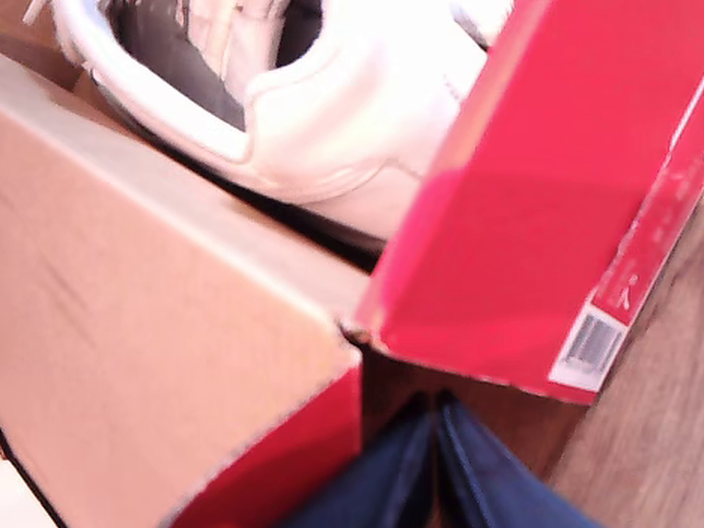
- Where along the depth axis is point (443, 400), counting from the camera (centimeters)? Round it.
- 12 centimeters.
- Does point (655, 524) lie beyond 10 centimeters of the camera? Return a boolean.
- True
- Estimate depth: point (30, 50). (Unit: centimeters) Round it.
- 36 centimeters.
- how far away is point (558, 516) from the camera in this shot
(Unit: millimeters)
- 82 millimeters.
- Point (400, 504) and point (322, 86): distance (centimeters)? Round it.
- 9 centimeters.
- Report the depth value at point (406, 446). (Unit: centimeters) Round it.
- 11 centimeters.
